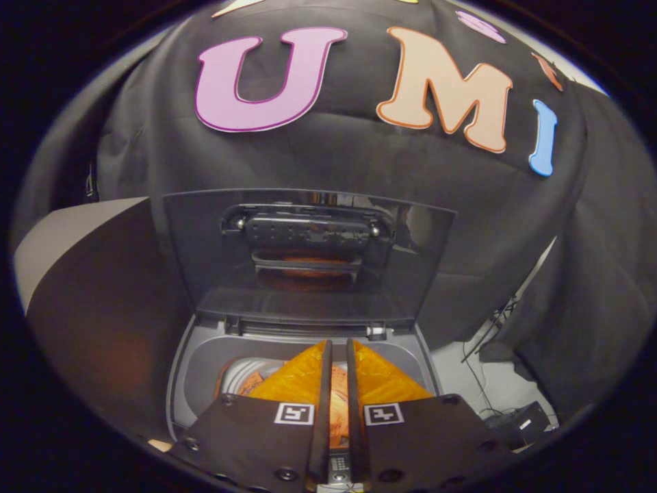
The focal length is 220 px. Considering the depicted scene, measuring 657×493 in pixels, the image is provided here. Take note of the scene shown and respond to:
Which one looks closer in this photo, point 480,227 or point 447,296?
point 480,227

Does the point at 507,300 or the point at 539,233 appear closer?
the point at 539,233

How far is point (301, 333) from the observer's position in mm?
312

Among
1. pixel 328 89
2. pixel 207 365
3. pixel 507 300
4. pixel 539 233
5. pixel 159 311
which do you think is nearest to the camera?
pixel 159 311

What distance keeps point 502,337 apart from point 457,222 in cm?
90.4

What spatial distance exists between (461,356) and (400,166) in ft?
4.07

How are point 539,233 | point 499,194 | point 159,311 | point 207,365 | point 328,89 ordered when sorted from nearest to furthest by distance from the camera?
point 159,311
point 207,365
point 328,89
point 499,194
point 539,233

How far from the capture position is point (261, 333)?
1.001ft

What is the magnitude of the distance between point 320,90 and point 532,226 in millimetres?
691

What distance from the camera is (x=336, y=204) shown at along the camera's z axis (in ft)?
0.75

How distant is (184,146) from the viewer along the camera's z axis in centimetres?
36.7

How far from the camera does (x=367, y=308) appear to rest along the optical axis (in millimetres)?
307

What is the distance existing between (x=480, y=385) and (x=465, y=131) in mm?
1362

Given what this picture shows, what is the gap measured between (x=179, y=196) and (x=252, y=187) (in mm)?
232

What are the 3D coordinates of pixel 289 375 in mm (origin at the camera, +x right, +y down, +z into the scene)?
(-21, 72, 91)

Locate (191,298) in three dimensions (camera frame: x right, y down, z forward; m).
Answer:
(-0.213, 0.087, 0.290)

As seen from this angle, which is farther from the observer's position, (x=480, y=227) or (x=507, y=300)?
(x=507, y=300)

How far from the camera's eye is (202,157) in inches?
15.18

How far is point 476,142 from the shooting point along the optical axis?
0.34 m

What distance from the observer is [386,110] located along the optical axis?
0.30 meters

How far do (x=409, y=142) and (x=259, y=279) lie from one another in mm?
368

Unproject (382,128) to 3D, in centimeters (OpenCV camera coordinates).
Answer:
(9.2, -24.5, 34.3)

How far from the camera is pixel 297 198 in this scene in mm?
222
